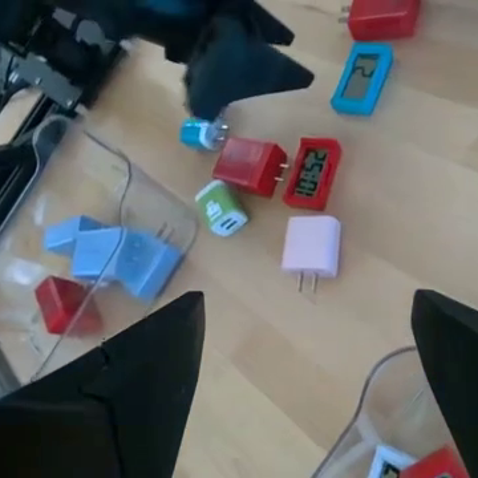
If the image is turned a quarter turn clockwise, does the blue block at pixel [60, 234] end up higher or lower than the red block at pixel [246, 167]?
Answer:
higher
Suppose the picture is reflected across a vertical line. Would the blue block at pixel [60, 234] then sit to the left or right of the red block at pixel [246, 167]?
Answer:
right
